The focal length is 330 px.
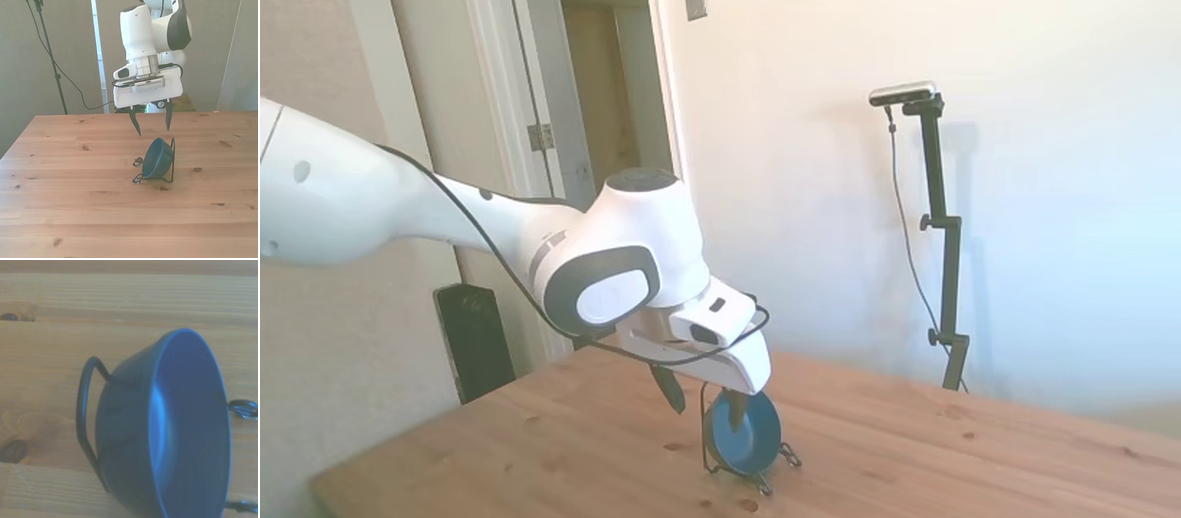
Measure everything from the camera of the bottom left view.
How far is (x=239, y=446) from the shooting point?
26.8 cm

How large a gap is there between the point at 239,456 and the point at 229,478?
0.75 inches

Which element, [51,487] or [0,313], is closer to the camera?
[51,487]

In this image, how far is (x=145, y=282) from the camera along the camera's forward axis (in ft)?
1.08

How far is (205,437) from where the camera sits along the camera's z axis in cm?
26.8

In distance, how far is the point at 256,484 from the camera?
0.26 meters

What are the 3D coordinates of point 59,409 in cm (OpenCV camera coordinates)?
(-6.1, 1.8, 28.9)

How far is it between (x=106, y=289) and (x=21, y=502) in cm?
21.2

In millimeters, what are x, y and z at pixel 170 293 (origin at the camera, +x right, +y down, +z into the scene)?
(40, -92, 322)

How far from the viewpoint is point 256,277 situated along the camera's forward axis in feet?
1.05

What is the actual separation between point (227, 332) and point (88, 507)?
192 millimetres

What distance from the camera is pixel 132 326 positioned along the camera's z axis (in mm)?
313

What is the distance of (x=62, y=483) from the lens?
0.876ft

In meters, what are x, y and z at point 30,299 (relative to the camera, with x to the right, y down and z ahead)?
(-0.100, -0.091, 0.332)

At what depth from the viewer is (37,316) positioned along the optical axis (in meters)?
0.32

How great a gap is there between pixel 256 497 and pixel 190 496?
1.94 inches

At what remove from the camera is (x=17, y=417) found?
0.29 meters

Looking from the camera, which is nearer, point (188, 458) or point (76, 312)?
point (188, 458)

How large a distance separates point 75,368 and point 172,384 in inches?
3.58

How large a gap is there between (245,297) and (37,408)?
21.6 centimetres
